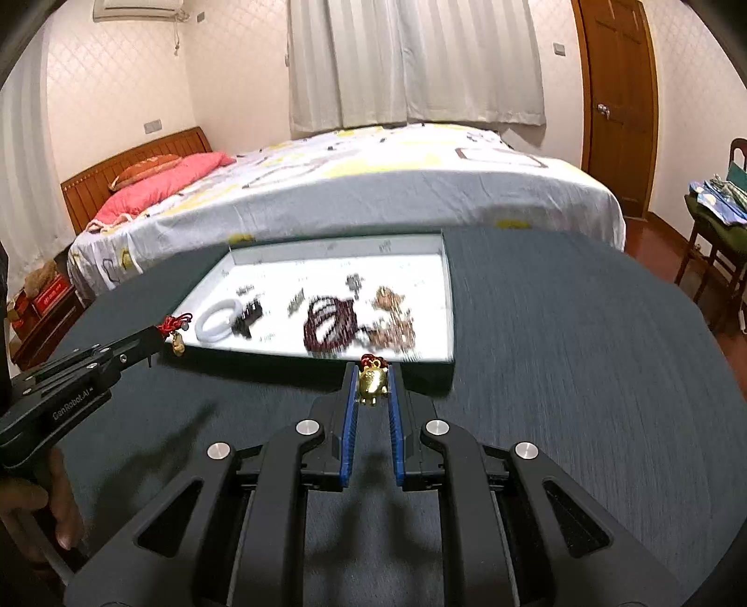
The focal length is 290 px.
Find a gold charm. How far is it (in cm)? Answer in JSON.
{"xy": [372, 380], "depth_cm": 12.6}
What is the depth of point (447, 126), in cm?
145.3
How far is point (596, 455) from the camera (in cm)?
13.8
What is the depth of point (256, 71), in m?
1.461
